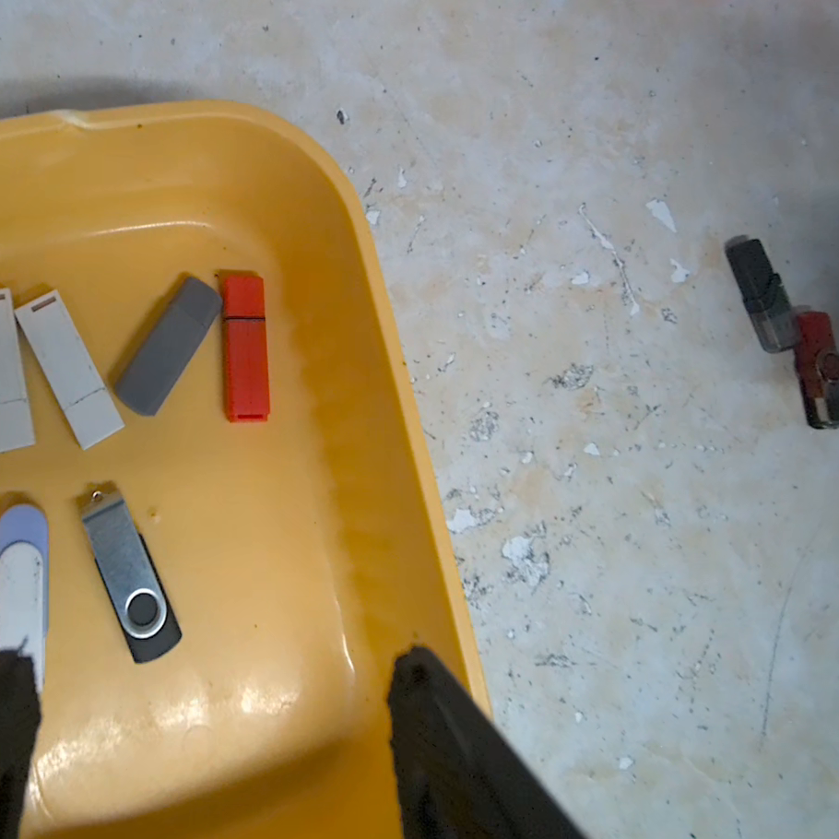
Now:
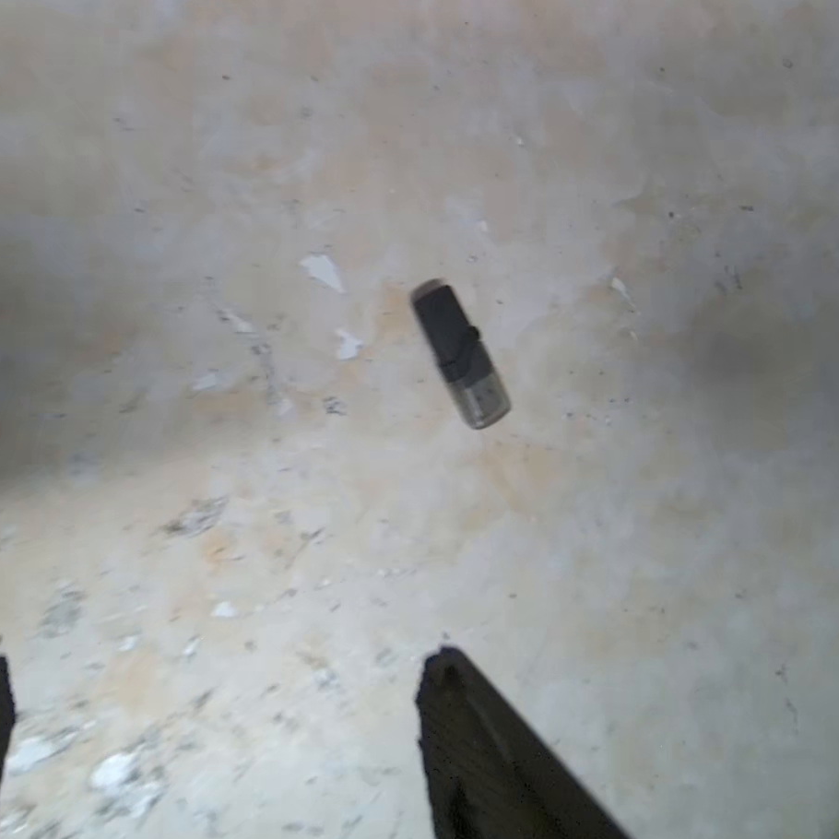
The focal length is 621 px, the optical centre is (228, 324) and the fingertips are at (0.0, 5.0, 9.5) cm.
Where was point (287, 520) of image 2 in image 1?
[635, 393]
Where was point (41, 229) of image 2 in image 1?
[473, 146]
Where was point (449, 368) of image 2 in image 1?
[753, 302]
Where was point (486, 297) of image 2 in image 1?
[777, 255]
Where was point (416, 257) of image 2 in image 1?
[727, 216]
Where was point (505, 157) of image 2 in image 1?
[792, 152]
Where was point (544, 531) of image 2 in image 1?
[818, 443]
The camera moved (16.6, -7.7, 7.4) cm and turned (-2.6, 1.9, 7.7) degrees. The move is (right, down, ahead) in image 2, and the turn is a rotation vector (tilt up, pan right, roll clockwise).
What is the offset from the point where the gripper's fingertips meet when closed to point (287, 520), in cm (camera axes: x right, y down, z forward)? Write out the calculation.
In image 1: (635, 393)
Lens distortion: small
With the camera's turn undone = (635, 393) rotated by (2.6, -1.9, -7.7) degrees = (609, 311)
Disparity in x = 609 − 287 = 322 px
Pixels from centre = 609 − 228 = 381 px
Depth = (focal length × move right − pixels from centre × move ahead) ÷ disparity = (621 × 16.6 − 381 × 7.4) ÷ 322 = (10308.6 − 2819.4) ÷ 322 = 7489.2 ÷ 322 = 23.3 cm
Right of the camera ≈ 2.2 cm
Down from the camera ≈ 6.9 cm
From the fingertips = (right, down, depth) − fingertips = (2.2, 6.9, 23.3) − (0.0, 5.0, 9.5) = (2.2, 1.9, 13.8) cm
Would the fingertips close on that exact spot? no
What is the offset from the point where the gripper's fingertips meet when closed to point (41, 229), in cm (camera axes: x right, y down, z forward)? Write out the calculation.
In image 1: (473, 146)
Lens distortion: small
With the camera's turn undone = (473, 146) rotated by (2.6, -1.9, -7.7) degrees = (425, 87)
Disparity in x = 425 − 41 = 384 px
Pixels from centre = 425 − 228 = 197 px
Depth = (focal length × move right − pixels from centre × move ahead) ÷ disparity = (621 × 16.6 − 197 × 7.4) ÷ 384 = (10308.6 − 1457.8) ÷ 384 = 8850.8 ÷ 384 = 23.0 cm
Right of the camera ≈ -7.0 cm
Down from the camera ≈ -3.3 cm
From the fingertips = (right, down, depth) − fingertips = (-7.0, -3.3, 23.0) − (0.0, 5.0, 9.5) = (-7.0, -8.3, 13.5) cm
Would the fingertips close on that exact spot? no
